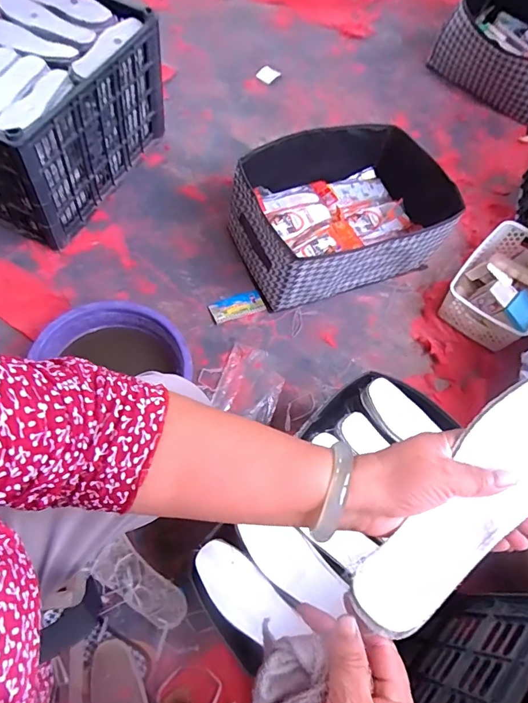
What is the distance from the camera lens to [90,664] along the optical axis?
0.63 meters

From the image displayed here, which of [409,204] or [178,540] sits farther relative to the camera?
[409,204]

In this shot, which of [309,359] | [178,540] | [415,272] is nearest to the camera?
[178,540]

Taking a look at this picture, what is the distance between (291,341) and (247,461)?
2.336ft

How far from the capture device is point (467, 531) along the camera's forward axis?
314 millimetres

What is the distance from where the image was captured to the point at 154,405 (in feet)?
1.03

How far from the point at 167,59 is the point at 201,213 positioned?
2.553ft

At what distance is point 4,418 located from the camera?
0.23 metres

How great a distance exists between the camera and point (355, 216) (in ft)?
3.74

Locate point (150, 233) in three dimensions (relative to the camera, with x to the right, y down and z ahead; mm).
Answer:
(-292, -281, 1119)

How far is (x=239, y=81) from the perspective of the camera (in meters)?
1.41

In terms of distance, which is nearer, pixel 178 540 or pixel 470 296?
pixel 178 540

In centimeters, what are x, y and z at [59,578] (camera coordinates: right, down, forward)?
(-20.6, 22.9, 40.1)

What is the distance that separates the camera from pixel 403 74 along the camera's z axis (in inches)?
62.06

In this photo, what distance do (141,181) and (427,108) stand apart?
94.5 cm

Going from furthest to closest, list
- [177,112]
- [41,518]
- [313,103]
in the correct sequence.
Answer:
[313,103] > [177,112] > [41,518]

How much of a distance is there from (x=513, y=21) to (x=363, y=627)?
1.94 m

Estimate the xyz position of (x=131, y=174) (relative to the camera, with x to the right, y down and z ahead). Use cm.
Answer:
(-35.8, -44.9, 119.1)

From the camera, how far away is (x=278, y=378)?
3.064 feet

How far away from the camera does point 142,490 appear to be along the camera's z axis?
0.979 ft

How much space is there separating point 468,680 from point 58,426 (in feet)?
1.80

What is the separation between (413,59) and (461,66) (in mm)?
159

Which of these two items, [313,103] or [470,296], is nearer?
[470,296]
